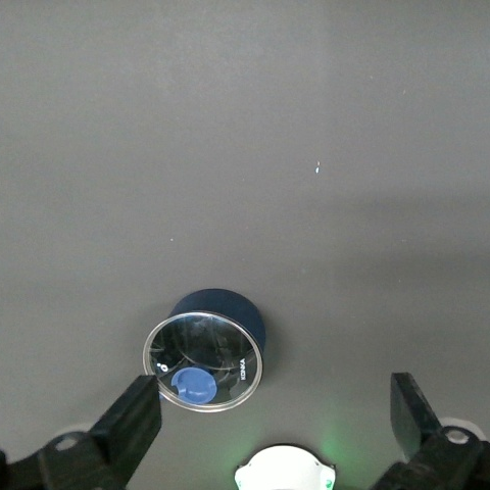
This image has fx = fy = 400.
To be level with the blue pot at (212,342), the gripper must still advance 383 mm.
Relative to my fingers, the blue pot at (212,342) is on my left.
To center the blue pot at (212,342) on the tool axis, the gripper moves 115 mm left and 102 mm down.
